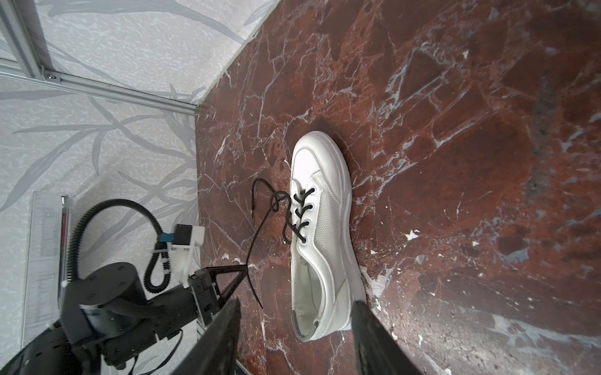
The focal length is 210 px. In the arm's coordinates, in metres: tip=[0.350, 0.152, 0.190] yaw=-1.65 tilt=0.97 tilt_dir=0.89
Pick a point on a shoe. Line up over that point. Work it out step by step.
Shoe: at (328, 287)
Spot straight below the gripper: (430, 244)
Error right in the image ≈ -0.076 m
Error up in the image ≈ -0.045 m
Image right, in the arm's axes = (cos(yaw), sin(yaw)) = (cos(-1.65), sin(-1.65)) = (-0.079, -0.997)
Image up, in the arm's axes = (-sin(yaw), cos(yaw)) = (0.997, -0.079)
Move = error right × image right + error up × image up = -0.076 × (-0.079, -0.997) + (-0.045) × (0.997, -0.079) = (-0.039, 0.079) m
Goal = tip + move = (0.350, 0.152) + (-0.039, 0.079) = (0.311, 0.231) m
Length of the move = √((-0.039)² + 0.079²) = 0.088 m
Lined up to begin with (within 0.02 m)? 0.088 ≥ 0.02, so no
